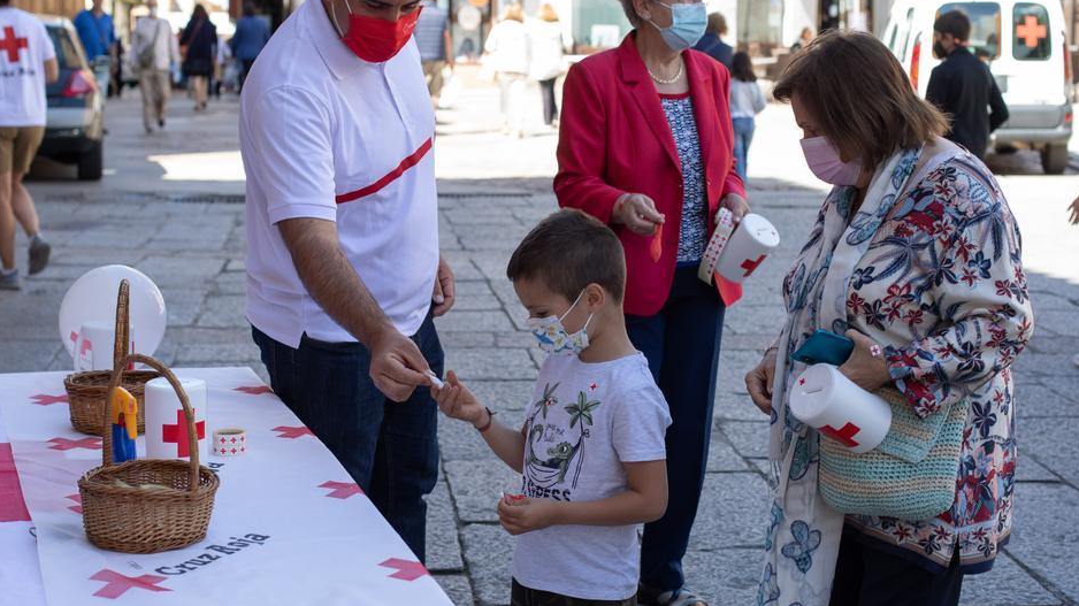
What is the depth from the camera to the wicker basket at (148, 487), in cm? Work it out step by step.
Edge pixels: (146, 355), (146, 554)
Physical span across the view: about 29.6 cm
Span in pixels = 554 - 355 = 199 px
Focal length: about 1630 px
Depth = focal length * physical span / span in pixels = 1630 * 29.6 / 199 = 242.5 cm
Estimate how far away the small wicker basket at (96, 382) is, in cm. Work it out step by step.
Edge pixels: (124, 279), (81, 433)
Physical span across the view: about 31.0 cm
Span in pixels = sqrt((124 - 81)^2 + (433 - 279)^2) = 160 px
Depth = focal length * physical span / span in pixels = 1630 * 31.0 / 160 = 315.8 cm
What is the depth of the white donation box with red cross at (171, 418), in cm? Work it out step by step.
Edge pixels: (182, 378), (182, 459)
Physical span across the view: about 14.0 cm
Span in pixels = 459 - 378 = 81 px
Depth = focal length * physical span / span in pixels = 1630 * 14.0 / 81 = 281.7 cm
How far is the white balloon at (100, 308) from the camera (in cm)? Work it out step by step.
Edge pixels: (58, 313), (166, 313)
Physical span across the view: about 24.1 cm
Span in pixels = 166 - 58 = 108 px
Depth = focal length * physical span / span in pixels = 1630 * 24.1 / 108 = 363.7 cm
